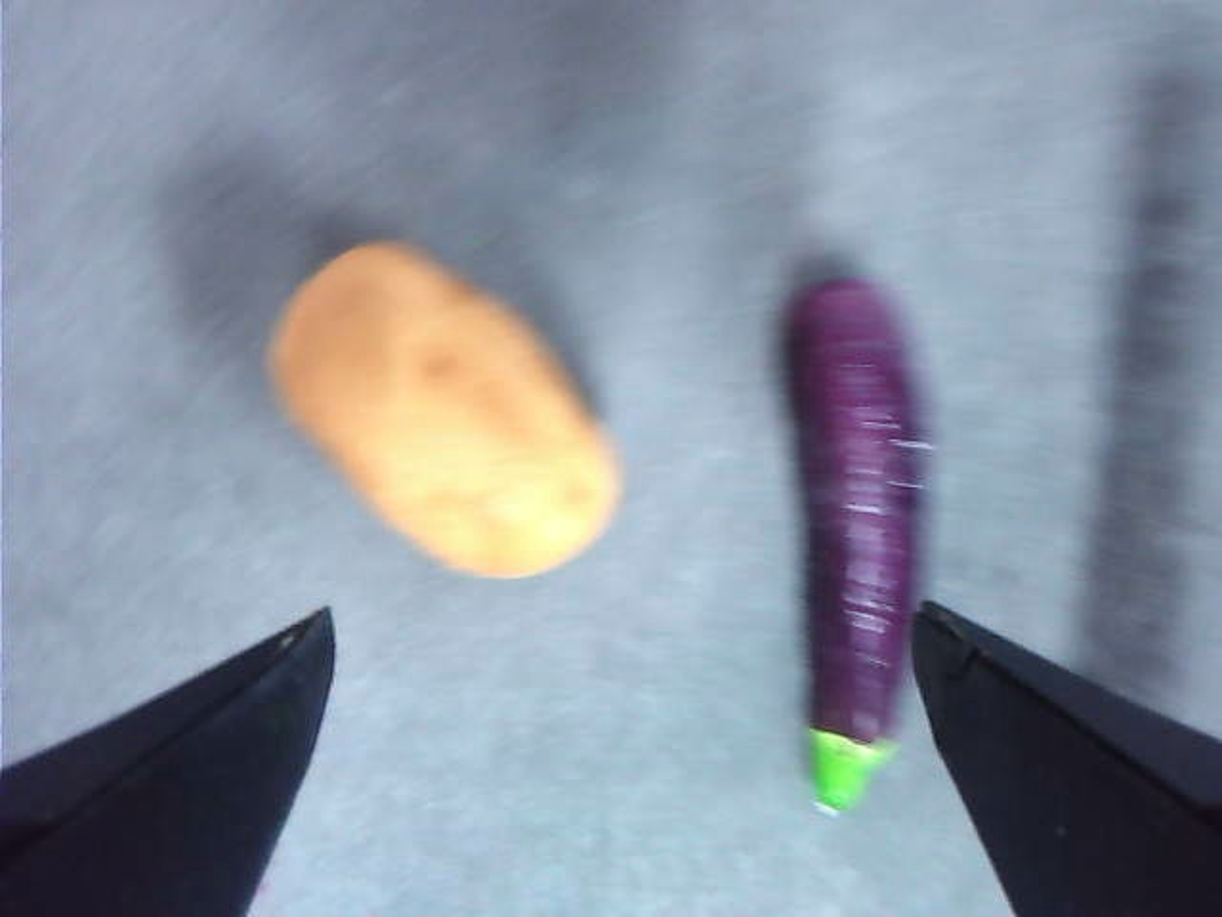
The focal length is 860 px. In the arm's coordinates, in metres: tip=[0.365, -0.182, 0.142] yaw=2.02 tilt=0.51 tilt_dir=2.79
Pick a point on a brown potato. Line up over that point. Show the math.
Brown potato: at (443, 405)
Where the gripper would land: (493, 567)
Error right in the picture ≈ -0.014 m
Error up in the picture ≈ 0.039 m
Picture right, in the arm's axes = (cos(yaw), sin(yaw)) = (cos(2.02), sin(2.02)) = (-0.434, 0.901)
Picture up, in the arm's axes = (-sin(yaw), cos(yaw)) = (-0.901, -0.434)
Move = error right × picture right + error up × picture up = -0.014 × (-0.434, 0.901) + 0.039 × (-0.901, -0.434) = (-0.029, -0.030) m
Target = tip + move = (0.365, -0.182) + (-0.029, -0.030) = (0.336, -0.212) m
Distance to move = √((-0.029)² + (-0.030)²) = 0.042 m
Lined up before moving (within 0.02 m)? 0.042 ≥ 0.02, so no
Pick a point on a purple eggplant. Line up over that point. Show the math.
Purple eggplant: at (860, 518)
Where the gripper would land: (493, 567)
Error right in the picture ≈ 0.115 m
Error up in the picture ≈ 0.008 m
Picture right, in the arm's axes = (cos(yaw), sin(yaw)) = (cos(2.02), sin(2.02)) = (-0.434, 0.901)
Picture up, in the arm's axes = (-sin(yaw), cos(yaw)) = (-0.901, -0.434)
Move = error right × picture right + error up × picture up = 0.115 × (-0.434, 0.901) + 0.008 × (-0.901, -0.434) = (-0.057, 0.100) m
Target = tip + move = (0.365, -0.182) + (-0.057, 0.100) = (0.308, -0.082) m
Distance to move = √((-0.057)² + 0.100²) = 0.115 m
Lined up before moving (within 0.02 m)? 0.115 ≥ 0.02, so no
